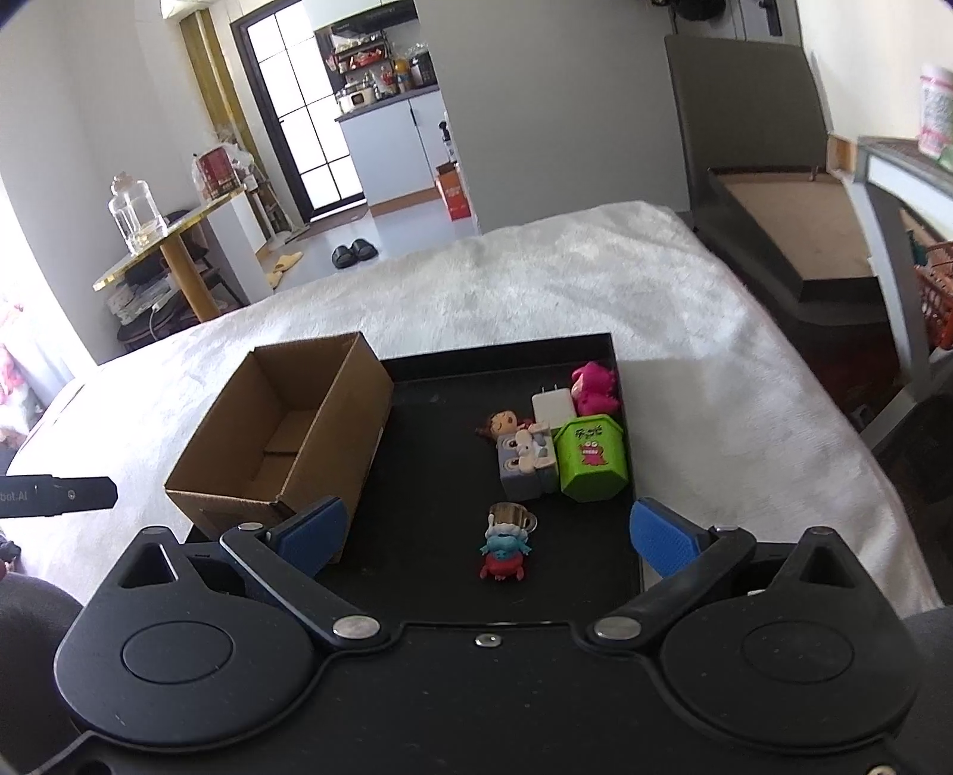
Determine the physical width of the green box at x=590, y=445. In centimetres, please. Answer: 5.0 centimetres
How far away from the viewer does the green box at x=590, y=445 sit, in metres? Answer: 0.318 metres
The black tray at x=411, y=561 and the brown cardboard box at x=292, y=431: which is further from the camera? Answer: the brown cardboard box
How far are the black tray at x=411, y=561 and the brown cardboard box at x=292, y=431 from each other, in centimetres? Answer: 22.8 centimetres
